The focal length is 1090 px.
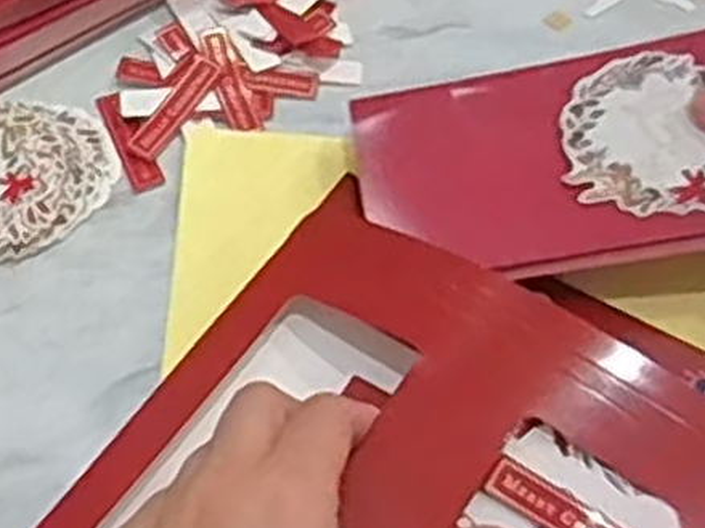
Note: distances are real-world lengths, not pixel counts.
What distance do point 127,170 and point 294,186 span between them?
0.244ft

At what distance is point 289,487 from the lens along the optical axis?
32.7 cm

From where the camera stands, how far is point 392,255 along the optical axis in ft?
1.389

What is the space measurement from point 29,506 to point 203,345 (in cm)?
8.8

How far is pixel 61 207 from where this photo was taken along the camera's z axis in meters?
0.454

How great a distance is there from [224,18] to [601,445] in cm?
26.0

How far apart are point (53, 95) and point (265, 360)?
0.172 m

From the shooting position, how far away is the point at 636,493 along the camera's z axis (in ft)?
1.262

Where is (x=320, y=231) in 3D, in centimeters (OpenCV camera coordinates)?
(-1.4, -1.3, 44.0)

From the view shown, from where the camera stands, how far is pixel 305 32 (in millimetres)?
506

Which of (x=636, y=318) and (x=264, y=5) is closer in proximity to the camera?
(x=636, y=318)

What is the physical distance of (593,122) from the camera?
44.2 cm

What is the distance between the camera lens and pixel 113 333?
1.410 feet

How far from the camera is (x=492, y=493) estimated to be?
0.380 metres

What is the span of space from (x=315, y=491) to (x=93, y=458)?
11.3 cm

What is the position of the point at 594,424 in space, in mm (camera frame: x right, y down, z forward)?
(80, 54, 394)

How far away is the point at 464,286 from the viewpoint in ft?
1.358

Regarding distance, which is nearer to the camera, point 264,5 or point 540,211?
point 540,211

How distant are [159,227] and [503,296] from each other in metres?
0.145

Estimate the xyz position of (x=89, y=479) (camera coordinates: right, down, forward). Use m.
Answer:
(-0.096, 0.078, 0.396)
